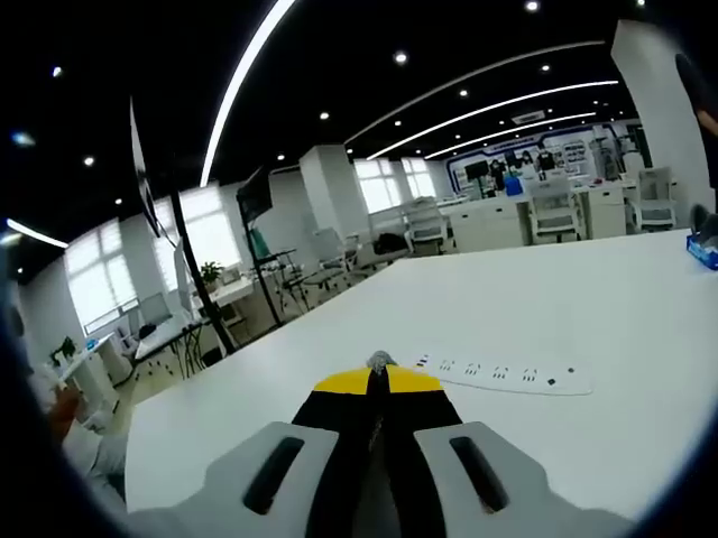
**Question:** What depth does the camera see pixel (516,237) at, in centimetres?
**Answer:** 212.1

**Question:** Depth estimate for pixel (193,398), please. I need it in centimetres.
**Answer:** 35.5

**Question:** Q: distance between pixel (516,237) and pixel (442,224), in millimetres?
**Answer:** 877

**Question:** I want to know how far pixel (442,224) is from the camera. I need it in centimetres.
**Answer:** 266.3

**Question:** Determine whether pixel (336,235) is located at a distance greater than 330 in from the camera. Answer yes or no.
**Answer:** no

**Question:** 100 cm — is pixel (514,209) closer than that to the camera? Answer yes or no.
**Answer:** no

